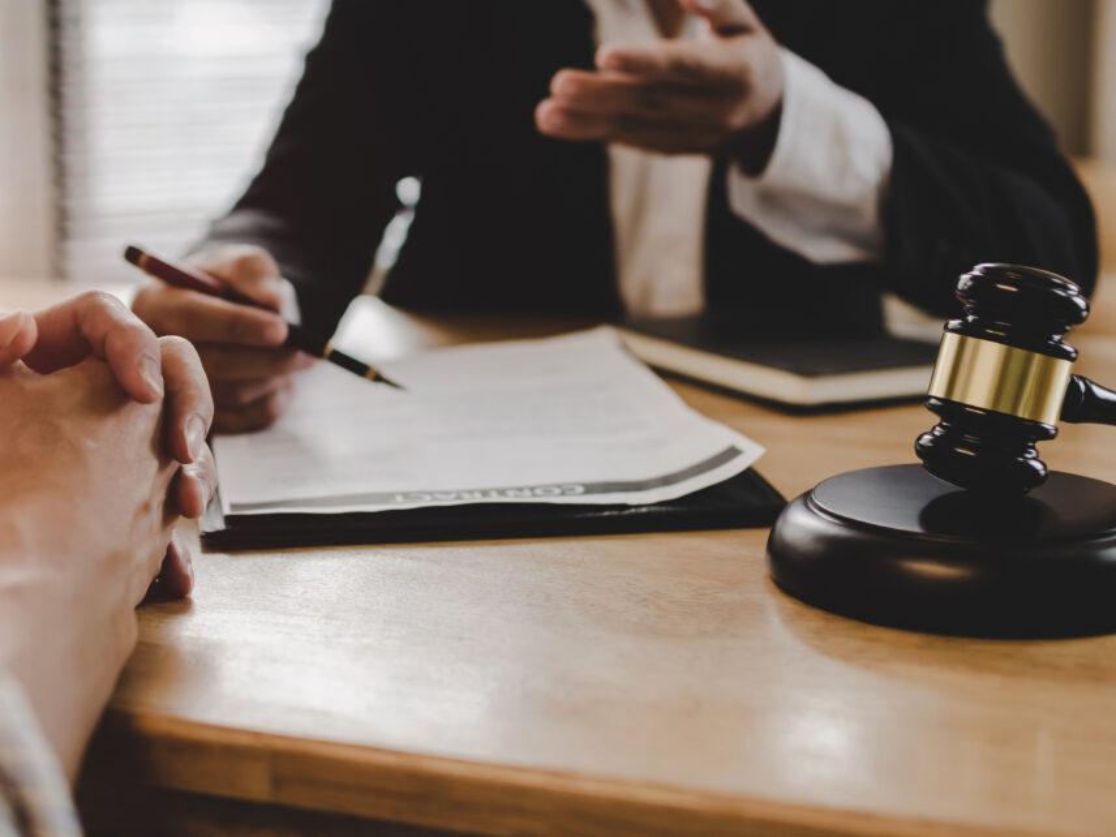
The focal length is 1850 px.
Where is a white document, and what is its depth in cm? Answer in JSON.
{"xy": [483, 433], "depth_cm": 72.2}
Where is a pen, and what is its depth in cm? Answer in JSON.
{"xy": [231, 295], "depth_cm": 78.3}
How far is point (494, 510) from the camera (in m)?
0.642
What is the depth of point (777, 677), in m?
0.534
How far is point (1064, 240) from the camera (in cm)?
96.5
